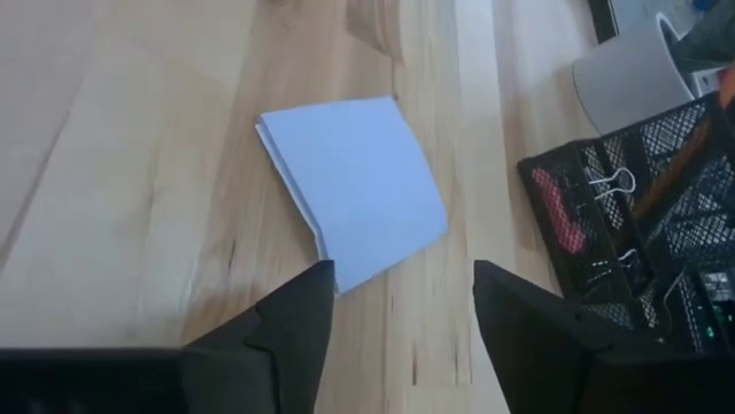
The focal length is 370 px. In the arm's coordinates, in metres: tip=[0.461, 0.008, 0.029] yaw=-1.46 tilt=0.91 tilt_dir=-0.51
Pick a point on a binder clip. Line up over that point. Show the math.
Binder clip: at (608, 183)
Going straight down, the gripper lands at: (326, 288)
Gap right in the picture ~ 0.205 m
Gap up in the picture ~ 0.085 m
Picture right, in the arm's axes = (cos(yaw), sin(yaw)) = (cos(-1.46), sin(-1.46)) = (0.111, -0.994)
Picture up, in the arm's axes = (-sin(yaw), cos(yaw)) = (0.994, 0.111)
Move = gap right * picture right + gap up * picture up = 0.205 * (0.111, -0.994) + 0.085 * (0.994, 0.111) = (0.107, -0.194) m
Target = tip + move = (0.461, 0.008) + (0.107, -0.194) = (0.568, -0.186) m
Length of the move = sqrt(0.107**2 + (-0.194)**2) = 0.222 m
Lined up to begin with (within 0.02 m)? 0.222 >= 0.02, so no
